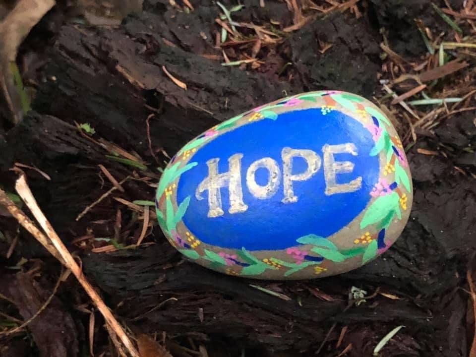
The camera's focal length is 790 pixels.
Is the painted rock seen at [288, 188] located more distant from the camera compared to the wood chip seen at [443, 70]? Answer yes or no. no
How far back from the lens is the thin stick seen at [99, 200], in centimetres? 29.5 cm
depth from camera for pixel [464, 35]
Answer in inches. 12.5 in
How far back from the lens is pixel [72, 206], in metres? 0.302 m
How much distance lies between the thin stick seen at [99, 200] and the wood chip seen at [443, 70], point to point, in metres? 0.142 m
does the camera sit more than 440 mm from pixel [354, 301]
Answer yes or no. no
